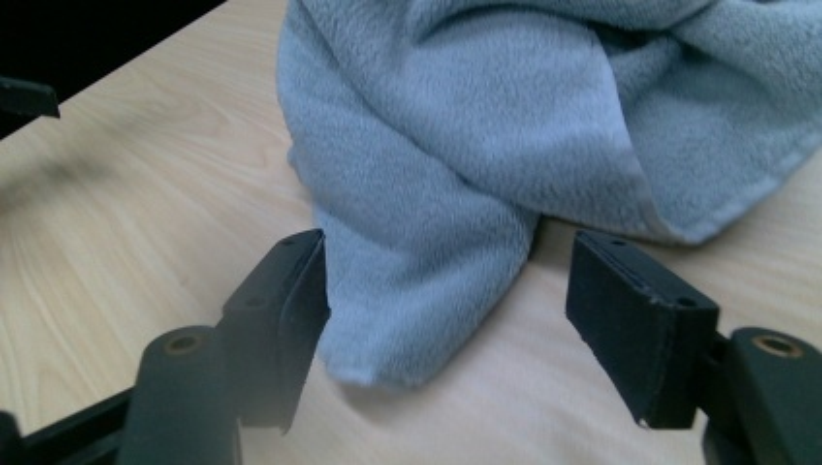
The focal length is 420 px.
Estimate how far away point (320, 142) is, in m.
0.192
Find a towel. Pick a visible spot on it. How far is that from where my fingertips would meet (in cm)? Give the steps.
Where the fingertips would meet: at (443, 256), depth ~ 11.2 cm
Towel: at (615, 115), depth ~ 15.4 cm
Forward = object depth - fingertip depth = 15.4 - 11.2 = 4.2 cm
Right of the fingertips ~ 6.7 cm
Down from the fingertips ~ -5.0 cm
Straight-line distance = sqrt(forward**2 + right**2 + down**2) = sqrt(4.2**2 + 6.7**2 + (-5.0)**2) = 9.4 cm
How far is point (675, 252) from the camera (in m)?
0.176
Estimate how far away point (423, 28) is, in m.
0.193
